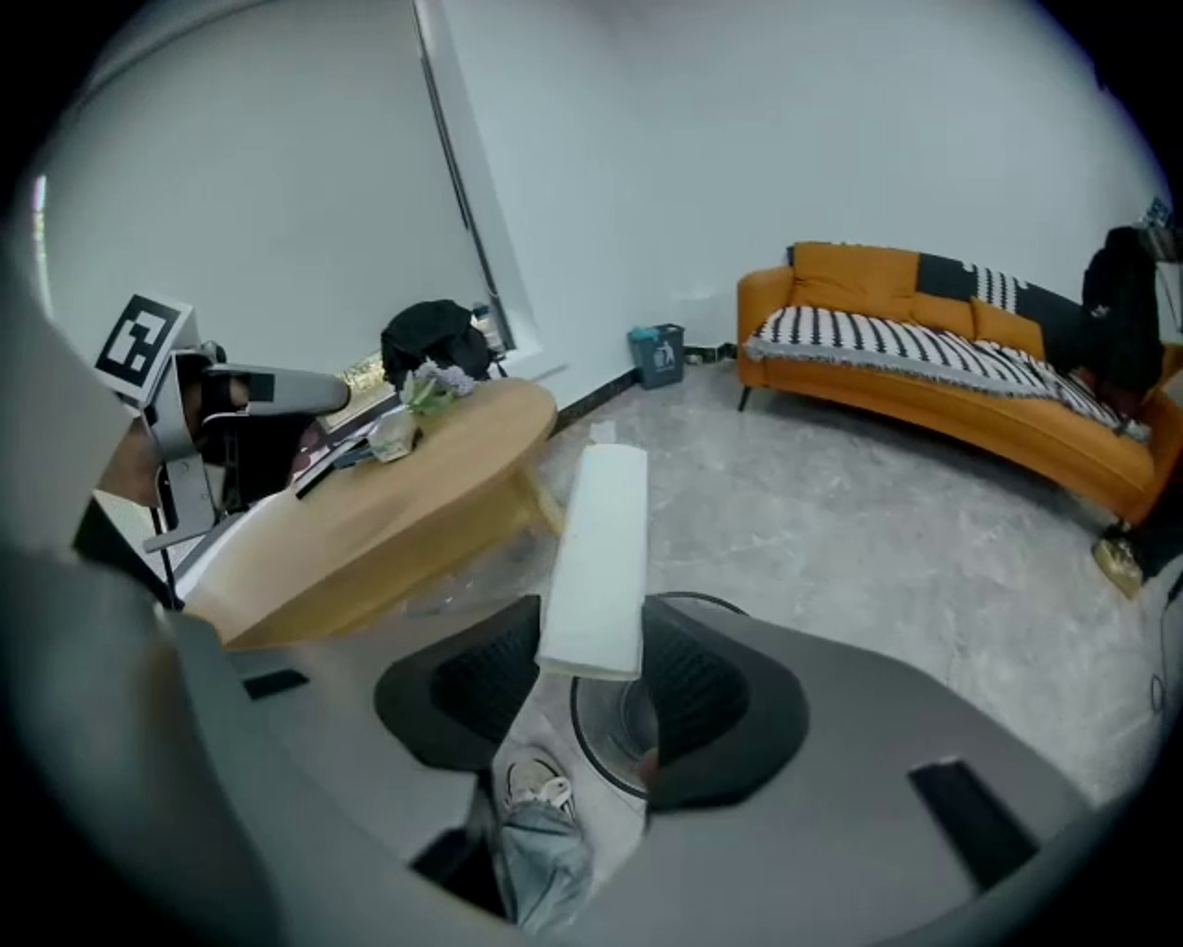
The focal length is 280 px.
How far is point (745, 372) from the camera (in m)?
0.92
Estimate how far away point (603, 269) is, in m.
1.12
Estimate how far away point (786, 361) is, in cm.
78.3
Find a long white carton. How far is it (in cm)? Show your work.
Pixel: (601, 546)
Endpoints: (556, 559), (646, 564)
Size in pixels = √((646 - 556)² + (564 - 559)²) = 90 px
Real size ≈ 3.3 cm
Distance from the camera = focal length × real size / size in pixels = 280 × 3.3 / 90 = 10.3 cm
